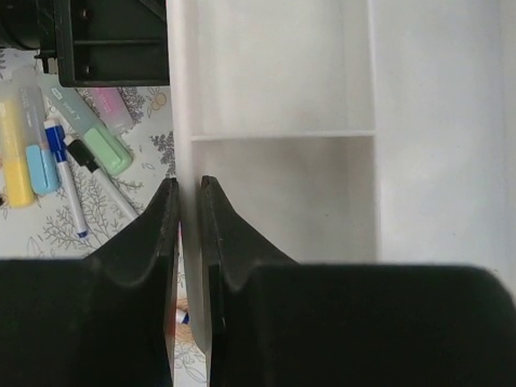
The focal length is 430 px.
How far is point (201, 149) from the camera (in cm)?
15.4
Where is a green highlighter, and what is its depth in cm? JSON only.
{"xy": [110, 154], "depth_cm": 36.9}
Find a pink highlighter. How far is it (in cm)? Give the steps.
Location: (115, 116)
Edges: (99, 114), (124, 102)
Apparent size = √((124 - 99)² + (114 - 102)²) = 28 px
Real size ≈ 2.4 cm
Depth = focal length × real size / apparent size = 430 × 2.4 / 28 = 36.9 cm
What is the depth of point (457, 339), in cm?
3.0
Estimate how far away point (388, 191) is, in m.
0.17
